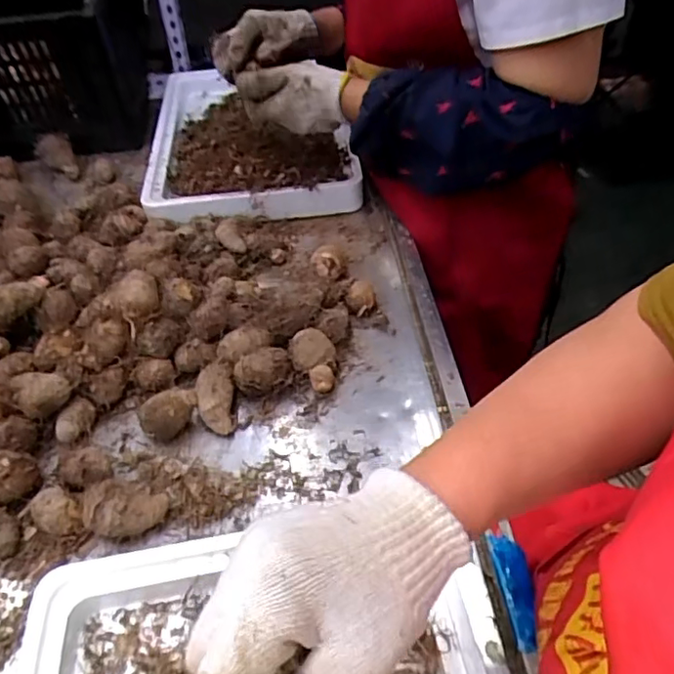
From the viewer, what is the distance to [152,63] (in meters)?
1.754

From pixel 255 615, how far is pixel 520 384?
0.190m

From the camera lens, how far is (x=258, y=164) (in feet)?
2.629

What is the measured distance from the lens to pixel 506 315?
0.778 m

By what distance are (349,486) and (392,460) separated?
48mm

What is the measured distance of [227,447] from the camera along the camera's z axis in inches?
22.23

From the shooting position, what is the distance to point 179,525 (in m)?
0.507

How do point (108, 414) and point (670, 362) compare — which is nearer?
point (670, 362)

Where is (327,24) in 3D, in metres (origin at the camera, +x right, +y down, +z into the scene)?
(-0.012, -0.404, 0.769)

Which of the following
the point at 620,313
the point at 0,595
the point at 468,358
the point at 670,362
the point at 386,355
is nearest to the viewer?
the point at 670,362

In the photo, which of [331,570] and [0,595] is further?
[0,595]

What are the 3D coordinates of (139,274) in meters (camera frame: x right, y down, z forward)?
(-0.200, -0.063, 0.601)

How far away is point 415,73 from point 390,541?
1.736ft

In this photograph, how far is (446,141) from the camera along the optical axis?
63.8cm

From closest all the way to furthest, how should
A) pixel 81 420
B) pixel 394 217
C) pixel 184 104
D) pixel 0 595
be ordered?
pixel 0 595
pixel 81 420
pixel 394 217
pixel 184 104

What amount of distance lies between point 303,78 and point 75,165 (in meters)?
0.423

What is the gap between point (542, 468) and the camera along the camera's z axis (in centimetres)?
28.8

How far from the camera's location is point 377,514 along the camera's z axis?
262mm

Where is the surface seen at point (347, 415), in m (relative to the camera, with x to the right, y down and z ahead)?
(0.010, 0.078, 0.585)

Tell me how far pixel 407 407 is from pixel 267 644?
378 mm

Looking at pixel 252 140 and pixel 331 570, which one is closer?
pixel 331 570

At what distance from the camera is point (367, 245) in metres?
0.760

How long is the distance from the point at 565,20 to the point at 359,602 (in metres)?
0.510
